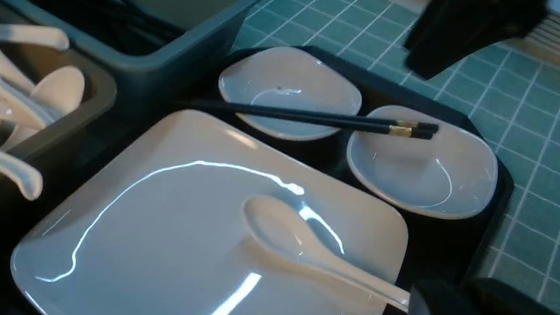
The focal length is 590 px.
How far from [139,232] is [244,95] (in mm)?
193

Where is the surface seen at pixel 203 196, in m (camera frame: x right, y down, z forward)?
(-0.063, 0.032, 0.484)

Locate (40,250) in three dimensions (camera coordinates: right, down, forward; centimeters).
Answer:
(-16.7, 6.5, 40.1)

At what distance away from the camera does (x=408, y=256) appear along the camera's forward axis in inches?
19.26

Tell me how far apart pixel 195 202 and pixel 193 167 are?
0.04m

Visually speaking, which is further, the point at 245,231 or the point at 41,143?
the point at 245,231

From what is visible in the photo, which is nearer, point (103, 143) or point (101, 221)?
point (101, 221)

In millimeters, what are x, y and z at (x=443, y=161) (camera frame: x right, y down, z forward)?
(152, 4, 576)

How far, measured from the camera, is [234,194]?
49.4 cm

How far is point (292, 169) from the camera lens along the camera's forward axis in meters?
0.52

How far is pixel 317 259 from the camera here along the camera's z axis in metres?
0.46

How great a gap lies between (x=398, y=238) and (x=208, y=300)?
6.30 inches

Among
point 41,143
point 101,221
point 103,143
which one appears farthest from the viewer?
point 103,143

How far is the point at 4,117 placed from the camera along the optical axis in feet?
1.38

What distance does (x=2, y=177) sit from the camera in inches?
14.30

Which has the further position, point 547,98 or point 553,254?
point 547,98

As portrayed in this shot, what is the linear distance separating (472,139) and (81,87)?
1.168 feet

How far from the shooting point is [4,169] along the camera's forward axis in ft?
1.12

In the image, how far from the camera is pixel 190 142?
515mm

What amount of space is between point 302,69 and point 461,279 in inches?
10.45

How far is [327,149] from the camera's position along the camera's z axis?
1.815ft

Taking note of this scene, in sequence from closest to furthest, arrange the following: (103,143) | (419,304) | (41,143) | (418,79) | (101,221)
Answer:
(419,304) < (41,143) < (101,221) < (103,143) < (418,79)

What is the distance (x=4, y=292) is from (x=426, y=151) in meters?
0.39
